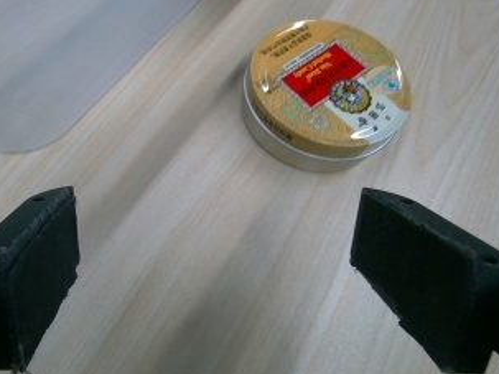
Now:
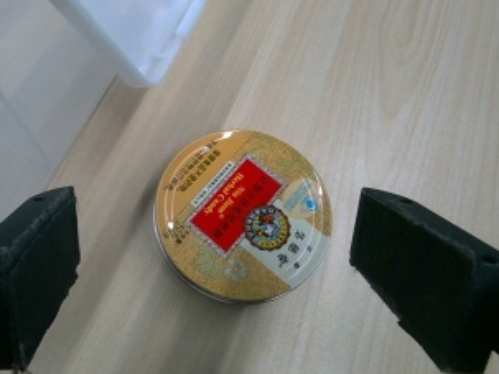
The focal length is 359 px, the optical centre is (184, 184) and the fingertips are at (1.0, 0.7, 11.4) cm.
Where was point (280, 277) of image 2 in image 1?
[359, 134]
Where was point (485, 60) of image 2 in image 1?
out of view
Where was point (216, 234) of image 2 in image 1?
[303, 92]
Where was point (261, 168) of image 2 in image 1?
[347, 52]
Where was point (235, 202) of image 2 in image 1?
[322, 72]
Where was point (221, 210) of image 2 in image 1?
[309, 76]
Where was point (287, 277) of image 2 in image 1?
[365, 135]
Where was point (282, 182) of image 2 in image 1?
[366, 65]
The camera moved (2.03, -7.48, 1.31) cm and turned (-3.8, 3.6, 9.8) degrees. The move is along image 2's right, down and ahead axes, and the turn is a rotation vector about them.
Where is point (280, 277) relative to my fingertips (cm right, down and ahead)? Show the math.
Same point in image 1: (359, 134)
Lens distortion: small
With the camera's turn undone = (359, 134) rotated by (3.8, -3.6, -9.8) degrees = (321, 84)
Parallax in y = 84 - 277 = -193 px
Pixels from centre = 84 - 184 = -100 px
Depth = (focal length · move down - pixels from centre · move ahead) / parallax = (359 · (-7.48) - (-100) · 1.31) / (-193) = (-2685.32 - (-131)) / (-193) = -2554.32 / (-193) = 13.2 cm
Right of the camera = (x - centre x) · depth / focal length = (280 - 184) · 13.2 / 359 = 3.5 cm
Down from the camera = (y - centre y) · depth / focal length = (277 - 184) · 13.2 / 359 = 3.4 cm
Offset = (right, down, depth) - fingertips = (3.5, 3.4, 13.2) - (1.0, 0.7, 11.4) = (2.5, 2.7, 1.8) cm
Would closing now pinch that exact spot? no
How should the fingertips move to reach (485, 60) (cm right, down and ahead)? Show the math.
Same point in image 1: out of view, so can't triangulate
Depth by eye ≈ 20.5 cm
Right of the camera ≈ 17.4 cm
Down from the camera ≈ -7.2 cm
Offset = (right, down, depth) - fingertips = (17.4, -7.2, 20.5) - (1.0, 0.7, 11.4) = (16.4, -7.9, 9.1) cm
Would closing now pinch that exact spot? no
